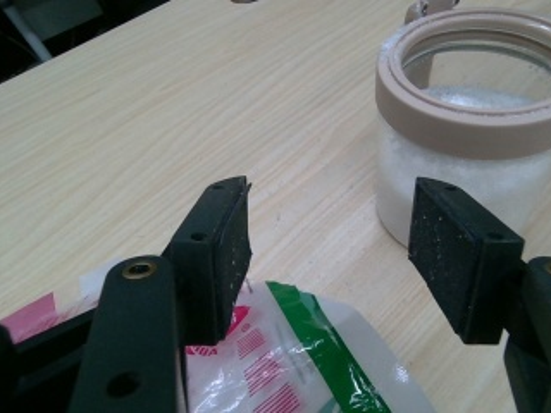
[request] Is the surface at <78, 219> farther from the camera than the jar seen at <474, 129>, or is it the other way around?
[reply] the surface at <78, 219>
[request] Who is nearer to the camera, the surface at <541, 396> or the surface at <388, 50>?
[reply] the surface at <541, 396>
[request] Roughly how far is the surface at <541, 396> from the jar seen at <474, 129> in the actual scene, in inches? Round it.
[reply] 3 in
[request] At what distance from the camera does the surface at <515, 57> appear, in inches? Round it.
[reply] 6 in
[request] Work out whether the surface at <510, 260> or the surface at <379, 205> is the more distant one.
[reply] the surface at <379, 205>
[request] Please give distance of the surface at <515, 57> from the surface at <33, 269>. Report lengths in inches. Round it.
[reply] 11 in
